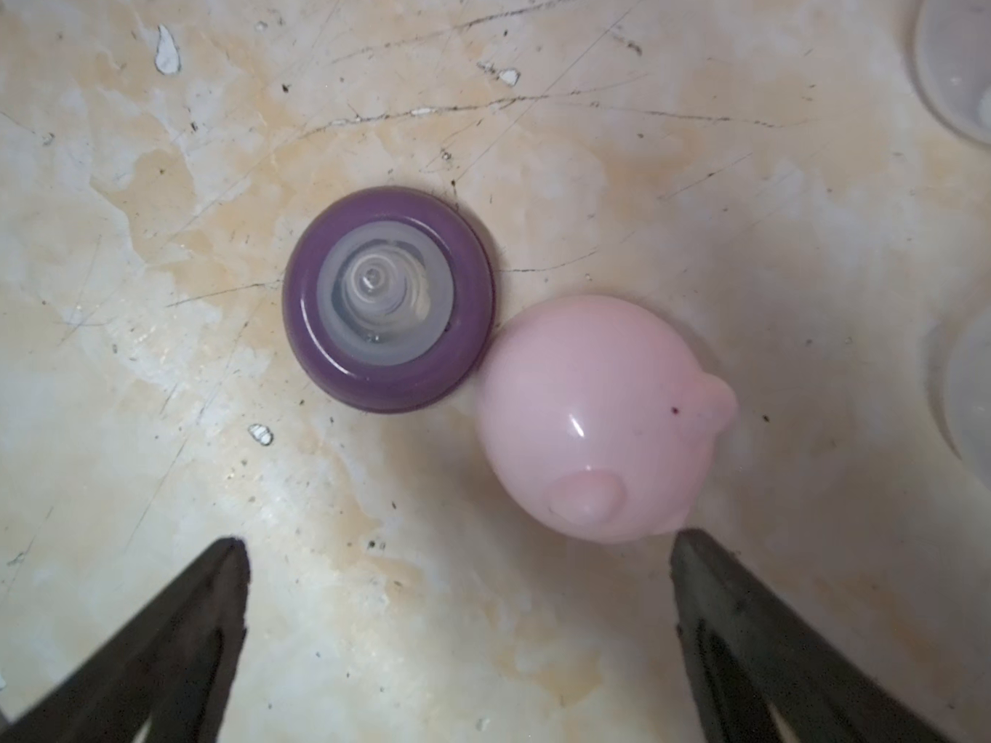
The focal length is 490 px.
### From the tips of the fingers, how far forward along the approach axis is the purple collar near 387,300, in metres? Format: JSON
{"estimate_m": 0.059}

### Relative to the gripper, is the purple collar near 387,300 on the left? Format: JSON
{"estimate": true}

